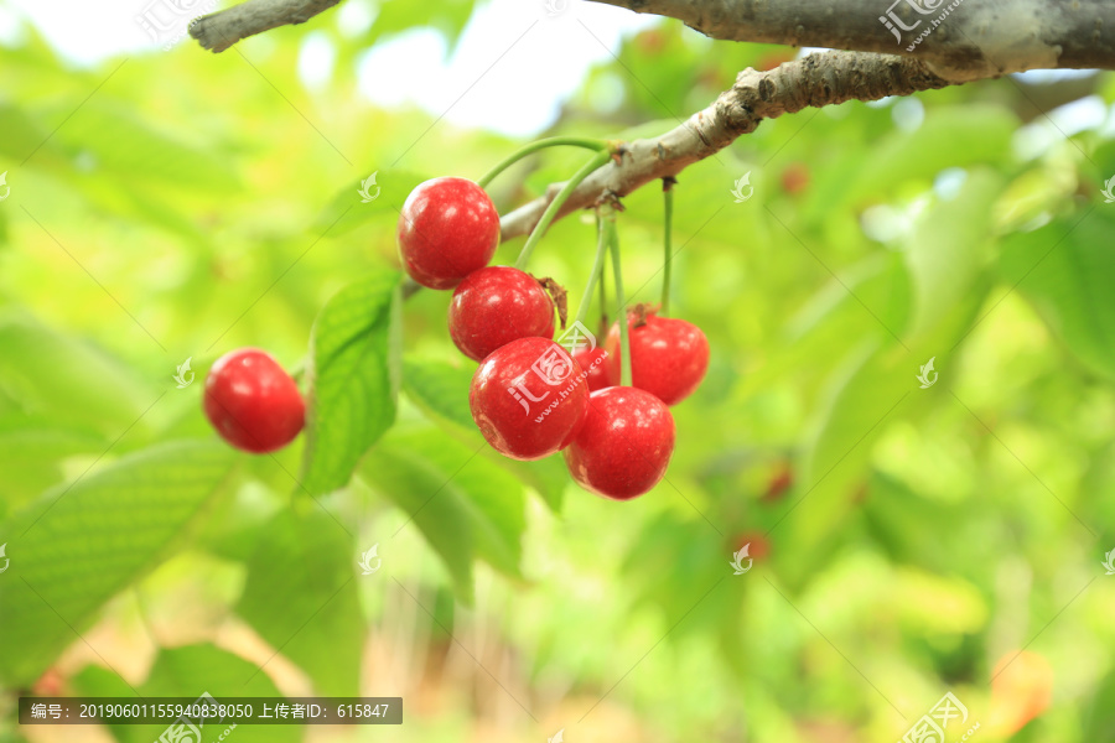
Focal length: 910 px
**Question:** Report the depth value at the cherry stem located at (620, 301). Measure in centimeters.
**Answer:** 16.3 centimetres

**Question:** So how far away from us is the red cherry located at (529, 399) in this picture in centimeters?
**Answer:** 14.6 centimetres

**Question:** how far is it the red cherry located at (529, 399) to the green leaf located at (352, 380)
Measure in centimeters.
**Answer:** 5.5 centimetres

